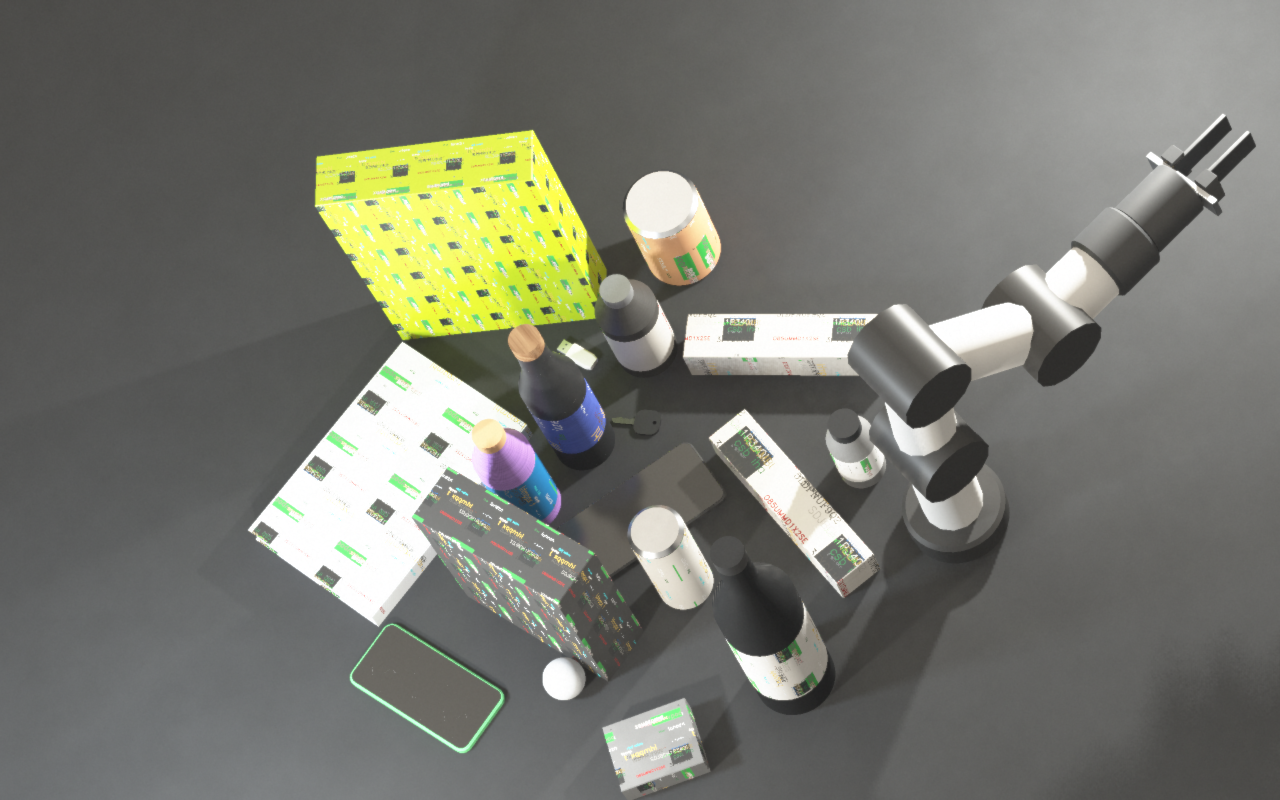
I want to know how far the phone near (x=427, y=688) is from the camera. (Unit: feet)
12.1
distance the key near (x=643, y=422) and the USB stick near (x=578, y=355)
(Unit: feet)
0.3
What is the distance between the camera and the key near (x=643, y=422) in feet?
12.3
